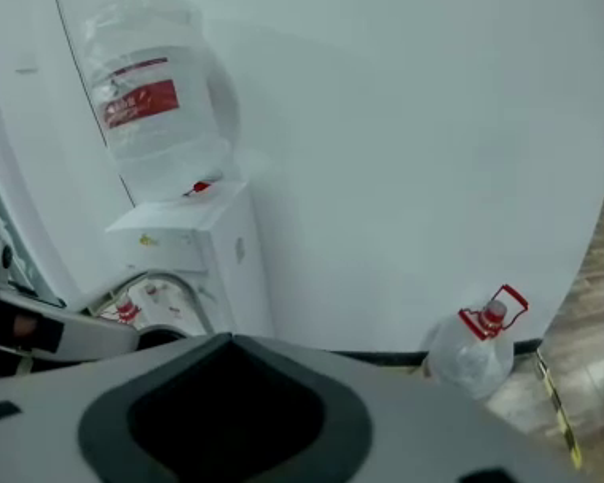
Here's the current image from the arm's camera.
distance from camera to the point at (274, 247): 28.7 inches
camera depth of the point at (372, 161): 22.5 inches
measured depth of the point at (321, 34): 16.8 inches
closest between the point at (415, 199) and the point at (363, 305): the point at (415, 199)
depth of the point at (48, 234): 21.3 inches
